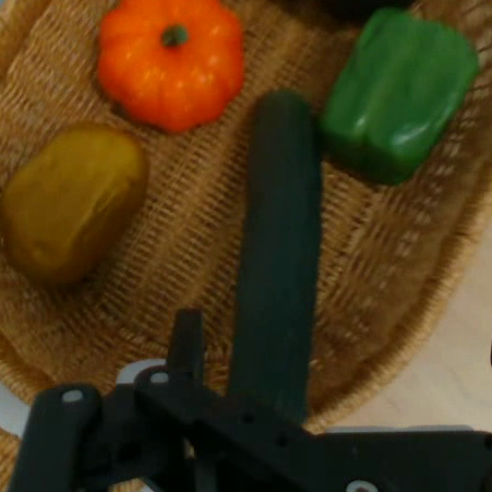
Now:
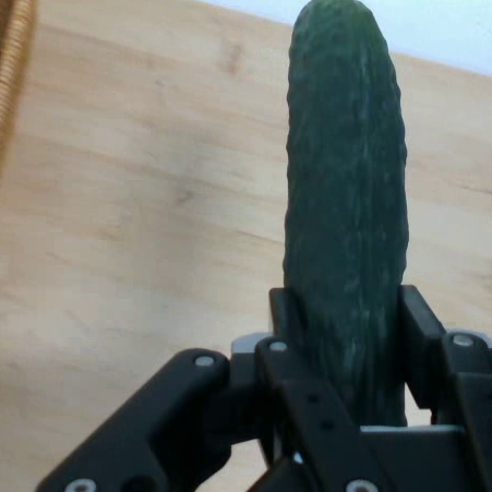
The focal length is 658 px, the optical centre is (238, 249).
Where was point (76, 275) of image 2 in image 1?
[466, 341]
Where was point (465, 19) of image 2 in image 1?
out of view
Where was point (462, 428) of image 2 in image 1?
on the gripper
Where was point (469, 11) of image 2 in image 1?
out of view
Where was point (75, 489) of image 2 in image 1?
on the gripper
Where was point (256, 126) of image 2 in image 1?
out of view
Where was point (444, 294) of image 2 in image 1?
out of view
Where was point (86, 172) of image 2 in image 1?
out of view
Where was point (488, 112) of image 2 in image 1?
out of view
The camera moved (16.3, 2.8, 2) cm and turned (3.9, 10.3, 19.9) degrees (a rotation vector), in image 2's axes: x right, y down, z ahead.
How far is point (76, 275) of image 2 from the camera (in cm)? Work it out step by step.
Match in image 1: (466, 341)
Lens distortion: small
With the camera's turn undone = (466, 341) rotated by (-3.9, -10.3, -19.9) degrees = (368, 320)
Disparity in x = 368 - 76 = 292 px
Pixels from centre = 368 - 238 = 130 px
Depth = (focal length * move right - pixels from centre * move ahead) / disparity = (658 * 16.3 - 130 * 2) / 292 = (10725.4 - 260) / 292 = 10465.4 / 292 = 35.8 cm
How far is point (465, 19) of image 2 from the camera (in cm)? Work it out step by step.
Match in image 1: out of view, so can't triangulate
Estimated depth ~ 43.8 cm
